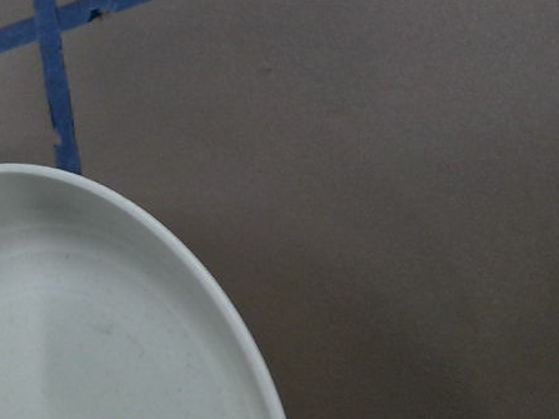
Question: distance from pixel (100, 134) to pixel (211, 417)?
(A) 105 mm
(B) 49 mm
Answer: A

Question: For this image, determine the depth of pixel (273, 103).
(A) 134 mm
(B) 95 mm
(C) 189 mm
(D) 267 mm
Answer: C

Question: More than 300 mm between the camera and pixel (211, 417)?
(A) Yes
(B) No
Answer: B

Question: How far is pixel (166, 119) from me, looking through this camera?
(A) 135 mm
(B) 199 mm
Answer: B

